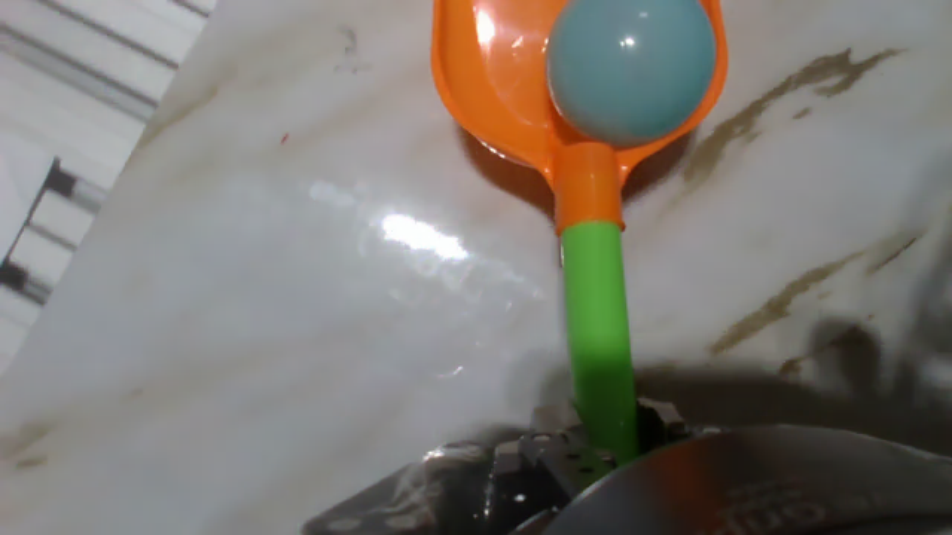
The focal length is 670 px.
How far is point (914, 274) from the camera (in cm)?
28.7
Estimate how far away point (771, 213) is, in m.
0.289
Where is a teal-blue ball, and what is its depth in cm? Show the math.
Pixel: (632, 49)
Edge pixels: (548, 73), (713, 73)
Size in pixels = 713 − 548 = 165 px
Real size ≈ 5.0 cm
Depth = focal length × real size / size in pixels = 670 × 5.0 / 165 = 20.3 cm
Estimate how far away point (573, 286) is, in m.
0.204
